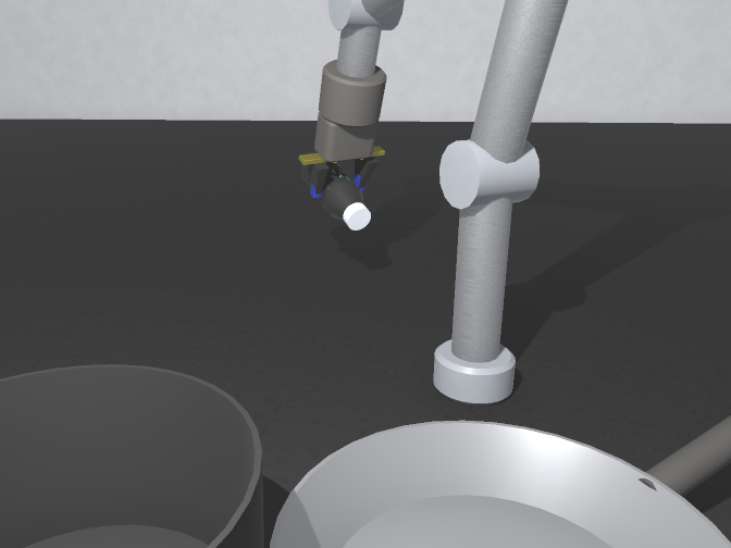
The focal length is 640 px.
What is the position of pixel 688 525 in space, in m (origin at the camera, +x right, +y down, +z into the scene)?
(0.178, 0.140, 0.364)

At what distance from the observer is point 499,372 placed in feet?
1.78

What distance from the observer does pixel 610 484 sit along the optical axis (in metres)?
0.41

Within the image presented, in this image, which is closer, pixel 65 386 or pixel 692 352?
pixel 65 386

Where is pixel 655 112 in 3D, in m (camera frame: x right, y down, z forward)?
(1.154, -0.644, 2.612)

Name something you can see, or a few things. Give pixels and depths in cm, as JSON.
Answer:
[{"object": "bottle", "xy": [342, 197], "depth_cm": 74.0}]

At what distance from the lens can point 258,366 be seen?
609 mm

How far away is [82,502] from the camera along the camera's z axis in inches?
15.21

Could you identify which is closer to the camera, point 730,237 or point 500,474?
point 500,474

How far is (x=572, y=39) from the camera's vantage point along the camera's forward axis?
2550 mm

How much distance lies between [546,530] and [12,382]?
1.090ft

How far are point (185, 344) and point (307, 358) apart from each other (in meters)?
0.13

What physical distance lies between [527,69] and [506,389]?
26.3cm

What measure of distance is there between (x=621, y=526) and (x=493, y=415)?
15.5 cm

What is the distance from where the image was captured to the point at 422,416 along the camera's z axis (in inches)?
20.95

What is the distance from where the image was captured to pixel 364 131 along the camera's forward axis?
28.05 inches

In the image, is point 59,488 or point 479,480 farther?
point 479,480

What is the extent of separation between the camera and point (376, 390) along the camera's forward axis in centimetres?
57.1
